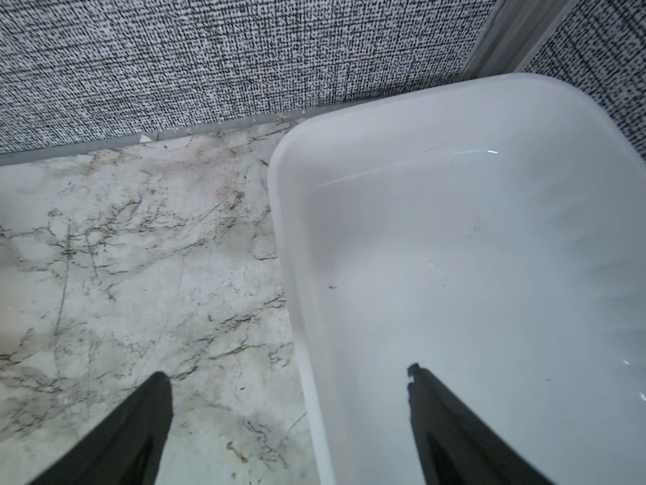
Prompt: Quick one: depth of the point at [514, 251]?
Options: 41.9 cm | 16.4 cm | 10.2 cm | 26.2 cm
Response: 26.2 cm

Prompt: Quick one: depth of the point at [300, 332]?
Options: 9.1 cm | 5.2 cm | 15.8 cm | 27.4 cm
Response: 15.8 cm

Prompt: Quick one: depth of the white box at [499, 273]?
Options: 53.0 cm | 110.2 cm | 12.2 cm | 25.4 cm
Response: 25.4 cm

Prompt: Quick one: depth of the point at [586, 285]?
Options: 233.1 cm | 52.7 cm | 25.1 cm | 110.9 cm
Response: 25.1 cm

Prompt: Quick one: depth of the point at [441, 279]?
Options: 14.6 cm | 8.6 cm | 24.8 cm | 42.1 cm
Response: 24.8 cm

Prompt: Quick one: depth of the point at [111, 131]?
Options: 69.5 cm | 44.7 cm | 28.8 cm
Response: 28.8 cm

Prompt: I want to know how far the point at [505, 274] is from the camera.
Options: 16.8 cm | 25.5 cm | 38.7 cm
Response: 25.5 cm

